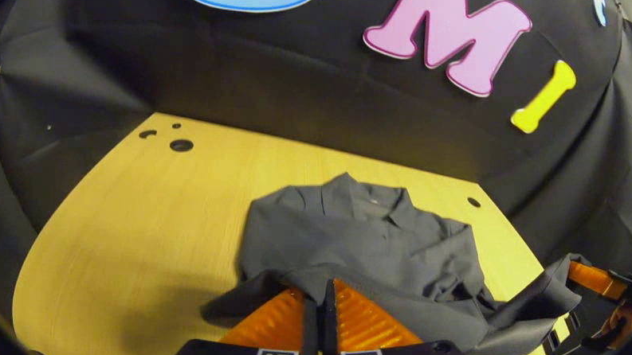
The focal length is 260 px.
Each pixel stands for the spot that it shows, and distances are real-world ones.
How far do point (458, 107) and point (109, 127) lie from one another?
901 millimetres

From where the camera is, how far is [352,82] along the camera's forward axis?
0.522m

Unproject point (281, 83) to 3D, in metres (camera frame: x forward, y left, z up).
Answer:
(0.521, 0.076, 0.232)

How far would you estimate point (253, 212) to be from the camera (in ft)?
1.358

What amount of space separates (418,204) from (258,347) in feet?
1.948

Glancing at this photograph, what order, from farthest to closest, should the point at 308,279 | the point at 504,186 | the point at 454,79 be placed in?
the point at 504,186 > the point at 454,79 > the point at 308,279

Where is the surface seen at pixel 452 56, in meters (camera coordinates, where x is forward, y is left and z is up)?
(0.447, -0.301, 0.305)

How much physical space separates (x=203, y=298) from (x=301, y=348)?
0.257 meters

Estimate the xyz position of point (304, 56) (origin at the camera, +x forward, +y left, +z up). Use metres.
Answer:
(0.470, 0.026, 0.281)

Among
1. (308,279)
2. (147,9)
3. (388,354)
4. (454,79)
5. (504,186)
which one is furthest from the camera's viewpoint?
(504,186)

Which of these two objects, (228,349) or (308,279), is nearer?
(228,349)

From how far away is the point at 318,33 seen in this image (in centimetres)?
42.7

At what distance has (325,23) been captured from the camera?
40.9 centimetres

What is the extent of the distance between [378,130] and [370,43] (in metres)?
0.259

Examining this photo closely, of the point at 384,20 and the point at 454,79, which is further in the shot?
the point at 454,79

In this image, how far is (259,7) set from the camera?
0.365 meters

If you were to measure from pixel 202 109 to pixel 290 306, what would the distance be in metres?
0.590

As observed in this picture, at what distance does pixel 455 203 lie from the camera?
26.16 inches

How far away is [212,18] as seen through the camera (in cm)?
37.5

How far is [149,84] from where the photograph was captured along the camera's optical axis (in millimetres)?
470

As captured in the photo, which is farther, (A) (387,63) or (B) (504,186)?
(B) (504,186)

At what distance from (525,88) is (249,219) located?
773 mm

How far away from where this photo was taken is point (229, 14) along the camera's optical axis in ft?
1.223
